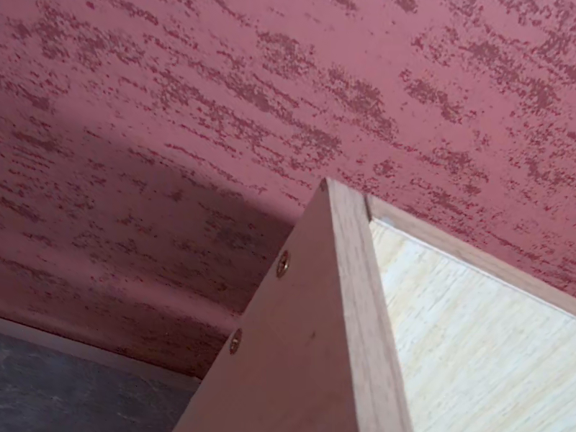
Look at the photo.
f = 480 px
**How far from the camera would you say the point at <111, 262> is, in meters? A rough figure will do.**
approx. 0.44 meters

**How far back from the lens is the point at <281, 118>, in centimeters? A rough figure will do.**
approx. 37 centimeters

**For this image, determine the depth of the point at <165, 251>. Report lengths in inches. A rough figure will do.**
approx. 17 inches

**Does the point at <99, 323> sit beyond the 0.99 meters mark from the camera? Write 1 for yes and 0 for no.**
0

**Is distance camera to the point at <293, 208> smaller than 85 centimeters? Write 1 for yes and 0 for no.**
1

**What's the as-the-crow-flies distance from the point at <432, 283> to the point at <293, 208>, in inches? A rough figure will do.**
approx. 11 inches

